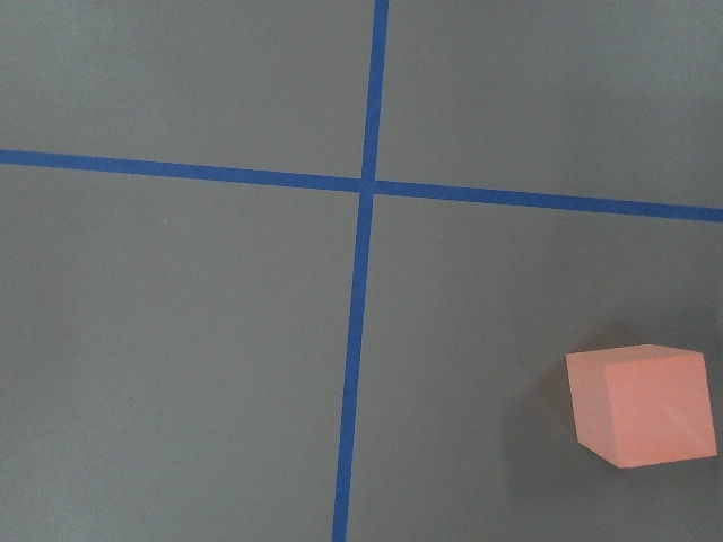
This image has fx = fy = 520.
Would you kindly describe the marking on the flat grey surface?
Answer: Two crossing straight lines
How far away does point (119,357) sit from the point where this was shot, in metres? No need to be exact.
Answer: 0.37 m
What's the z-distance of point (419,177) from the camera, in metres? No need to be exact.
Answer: 0.37 m
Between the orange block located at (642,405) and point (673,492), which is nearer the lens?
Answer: the orange block located at (642,405)
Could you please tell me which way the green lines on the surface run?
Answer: The lines are actually blue rather than green, and they cross each other, one running roughly up and down and the other roughly side to side.
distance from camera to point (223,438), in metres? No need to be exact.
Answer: 0.37 m
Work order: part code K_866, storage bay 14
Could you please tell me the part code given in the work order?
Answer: K_866
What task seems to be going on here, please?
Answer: Possibly picking up or placing a block
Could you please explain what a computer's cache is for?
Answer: A cache keeps frequently used data close at hand so that it can be accessed more quickly.
